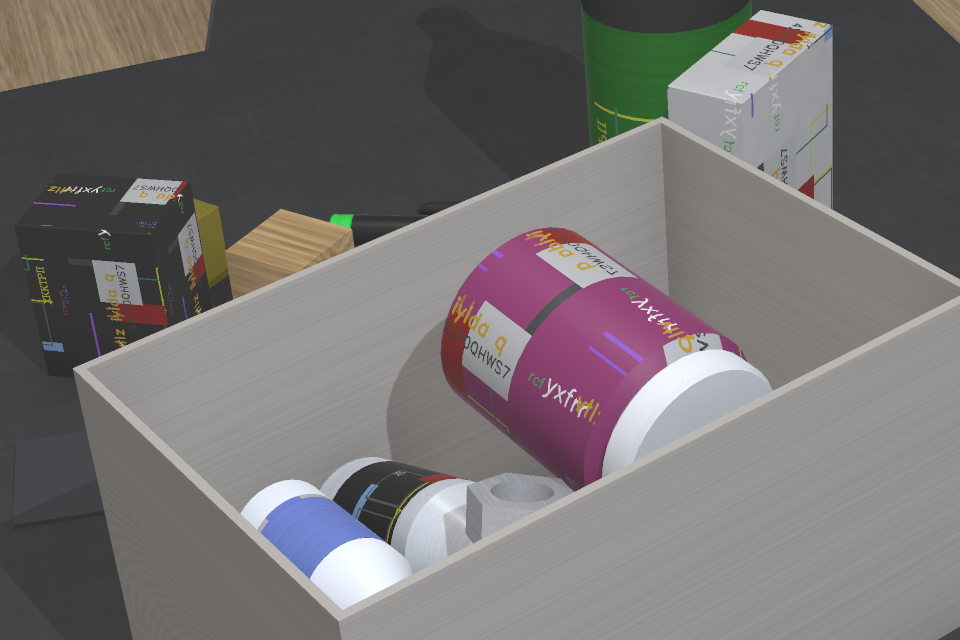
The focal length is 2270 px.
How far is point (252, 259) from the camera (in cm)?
119.6
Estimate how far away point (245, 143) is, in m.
1.406
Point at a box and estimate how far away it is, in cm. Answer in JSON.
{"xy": [110, 264], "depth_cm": 115.2}
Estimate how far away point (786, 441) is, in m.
0.859
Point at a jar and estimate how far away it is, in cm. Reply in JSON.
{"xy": [585, 357], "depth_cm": 87.0}
